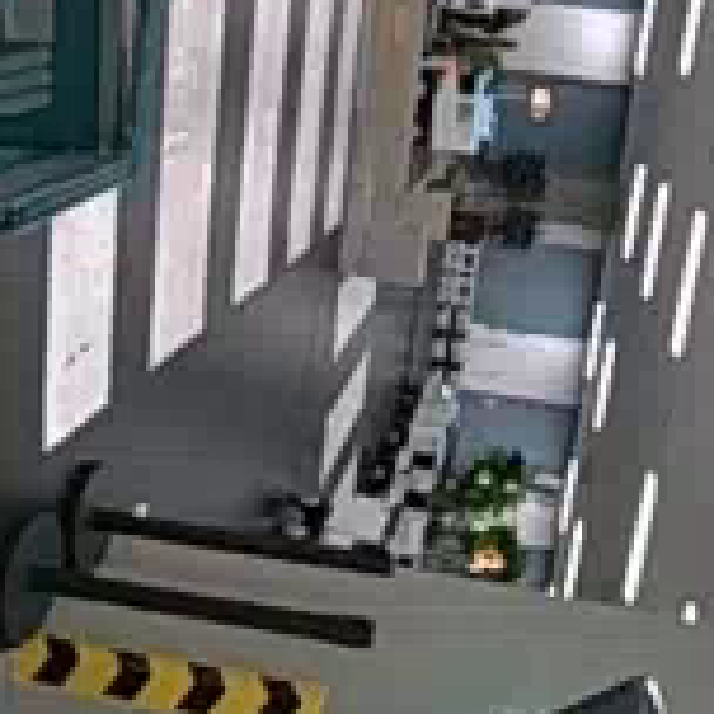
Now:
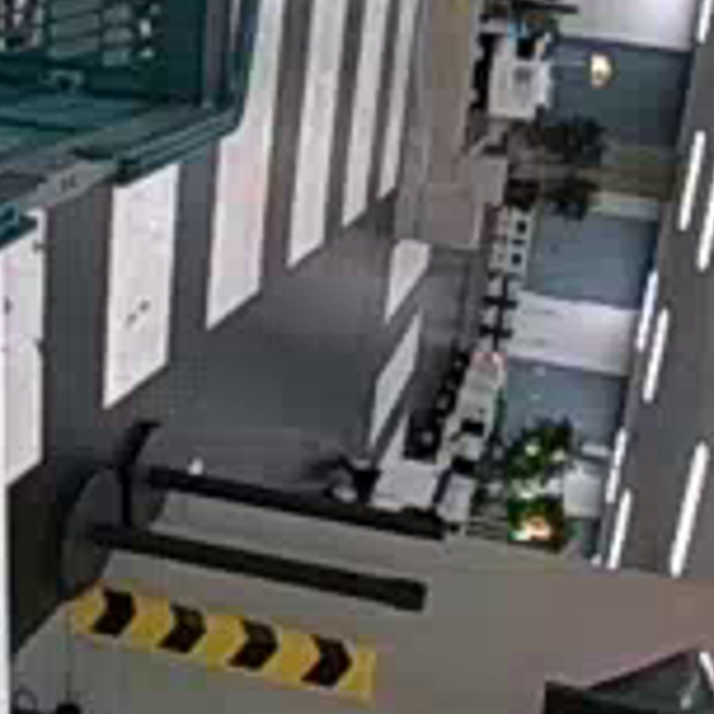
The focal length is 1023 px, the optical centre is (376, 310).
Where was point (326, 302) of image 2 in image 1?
[272, 340]
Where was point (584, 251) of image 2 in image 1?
[531, 283]
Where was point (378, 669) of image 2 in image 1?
[327, 709]
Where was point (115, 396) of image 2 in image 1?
[55, 439]
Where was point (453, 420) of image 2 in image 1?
[404, 454]
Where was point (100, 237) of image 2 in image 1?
[38, 277]
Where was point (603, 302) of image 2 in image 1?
[551, 334]
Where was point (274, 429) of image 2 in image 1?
[222, 468]
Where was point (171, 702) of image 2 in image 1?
out of view
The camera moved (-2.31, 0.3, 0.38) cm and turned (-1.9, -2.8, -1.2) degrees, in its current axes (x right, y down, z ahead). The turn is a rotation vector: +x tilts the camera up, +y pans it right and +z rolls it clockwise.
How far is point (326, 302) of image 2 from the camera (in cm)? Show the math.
Match in image 1: (272, 340)
Lens distortion: small
With the camera's turn undone = (272, 340) rotated by (1.9, 2.8, 1.2) degrees = (322, 304)
Parallax in x = 322 - 326 = -4 px, too small to triangulate
Estimated depth ≈ 511.4 cm
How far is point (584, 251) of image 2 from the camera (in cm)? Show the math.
Match in image 1: (531, 283)
Lens distortion: small
With the camera's turn undone = (531, 283) rotated by (1.9, 2.8, 1.2) degrees = (584, 252)
Parallax in y = 252 - 251 = 1 px, too small to triangulate
Estimated depth ≈ 1346.3 cm
